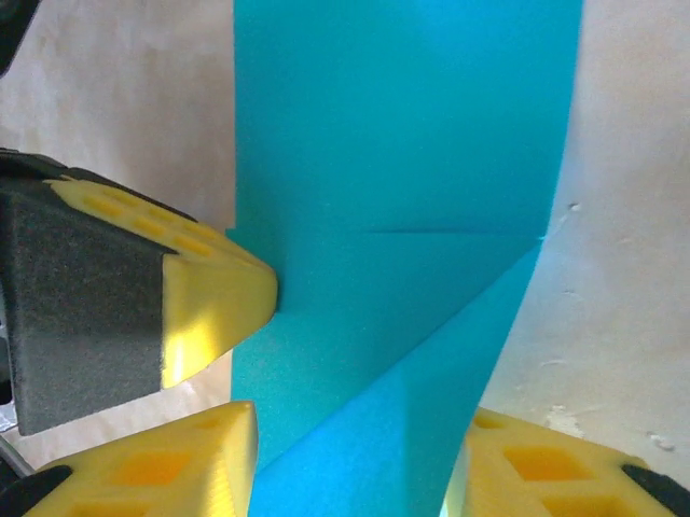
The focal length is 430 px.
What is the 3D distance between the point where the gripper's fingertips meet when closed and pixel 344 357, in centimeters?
2.7

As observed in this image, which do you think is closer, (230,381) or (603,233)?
(603,233)

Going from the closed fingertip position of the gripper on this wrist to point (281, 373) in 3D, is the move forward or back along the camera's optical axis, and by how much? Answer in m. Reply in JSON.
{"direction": "forward", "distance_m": 0.041}

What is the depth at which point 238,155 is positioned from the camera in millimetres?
140

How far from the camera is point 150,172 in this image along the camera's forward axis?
0.563 feet

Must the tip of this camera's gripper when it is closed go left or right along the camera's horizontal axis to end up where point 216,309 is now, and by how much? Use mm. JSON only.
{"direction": "left", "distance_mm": 34}

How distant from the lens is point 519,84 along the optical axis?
0.290 ft

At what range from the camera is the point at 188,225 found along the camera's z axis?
0.437 ft

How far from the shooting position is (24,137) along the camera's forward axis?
0.248 m

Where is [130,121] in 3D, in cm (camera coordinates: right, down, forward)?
(-9.0, -6.0, 17.8)

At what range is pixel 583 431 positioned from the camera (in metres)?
0.086

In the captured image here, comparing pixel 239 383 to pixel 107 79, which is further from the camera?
pixel 107 79

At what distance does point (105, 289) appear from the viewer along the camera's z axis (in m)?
0.095

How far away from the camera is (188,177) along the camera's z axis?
0.515 ft

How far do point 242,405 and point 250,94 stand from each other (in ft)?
0.316

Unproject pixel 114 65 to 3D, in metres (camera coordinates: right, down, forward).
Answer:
(-0.100, -0.086, 0.182)

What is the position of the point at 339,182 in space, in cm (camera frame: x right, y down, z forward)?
(-0.2, -2.2, 11.7)

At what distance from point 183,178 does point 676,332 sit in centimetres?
15.3

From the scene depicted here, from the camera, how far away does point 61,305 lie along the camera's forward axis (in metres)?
0.093

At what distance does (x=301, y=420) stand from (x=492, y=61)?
110 mm

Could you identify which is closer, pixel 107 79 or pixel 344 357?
pixel 344 357

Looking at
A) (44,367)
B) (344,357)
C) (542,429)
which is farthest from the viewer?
(344,357)

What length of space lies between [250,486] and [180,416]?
3.76 inches

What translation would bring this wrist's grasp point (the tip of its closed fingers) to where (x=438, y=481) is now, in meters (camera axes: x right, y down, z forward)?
(0.022, 0.018, 0.009)

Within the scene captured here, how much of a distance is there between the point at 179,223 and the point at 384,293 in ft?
0.219

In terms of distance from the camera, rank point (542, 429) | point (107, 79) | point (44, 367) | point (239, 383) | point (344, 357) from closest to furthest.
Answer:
point (542, 429)
point (44, 367)
point (344, 357)
point (239, 383)
point (107, 79)

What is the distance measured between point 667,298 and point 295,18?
115 millimetres
